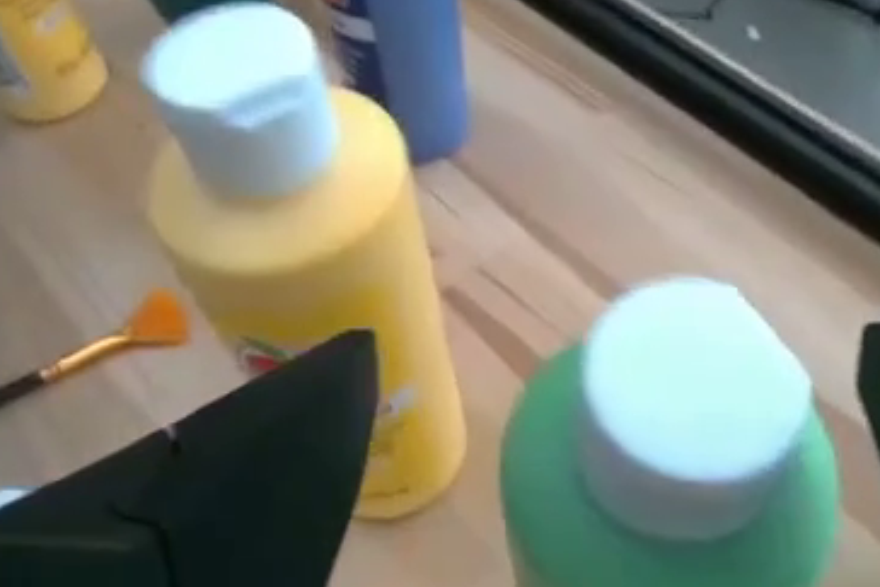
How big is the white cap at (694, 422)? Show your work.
Real span ≈ 3.2 cm
Opposite edges: (688, 540), (703, 279)
Apparent span = sqrt((703 - 688)^2 + (540 - 279)^2) = 261 px
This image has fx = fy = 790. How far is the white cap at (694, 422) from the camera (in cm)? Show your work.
Distance = focal length * real span / apparent span = 790 * 3.2 / 261 = 9.7 cm
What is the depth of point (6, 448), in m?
0.26
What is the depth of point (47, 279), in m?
0.30
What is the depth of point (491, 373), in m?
0.27
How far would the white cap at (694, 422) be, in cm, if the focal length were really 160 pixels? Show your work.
Distance = focal length * real span / apparent span = 160 * 3.2 / 261 = 2.0 cm
